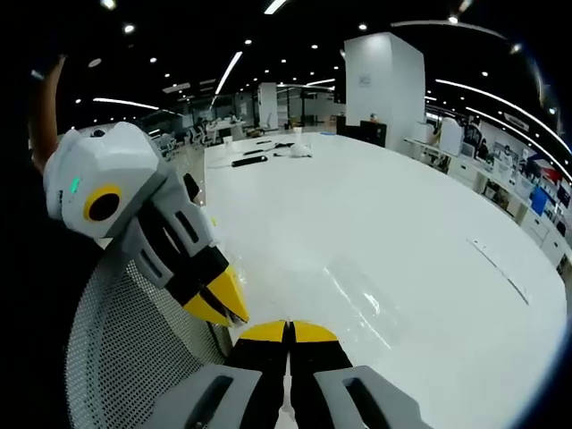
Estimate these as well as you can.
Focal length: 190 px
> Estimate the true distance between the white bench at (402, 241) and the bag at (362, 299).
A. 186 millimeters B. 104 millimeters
A
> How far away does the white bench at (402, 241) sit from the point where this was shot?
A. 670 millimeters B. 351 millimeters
B
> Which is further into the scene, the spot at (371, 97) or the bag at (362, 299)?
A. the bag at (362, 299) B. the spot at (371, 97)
B
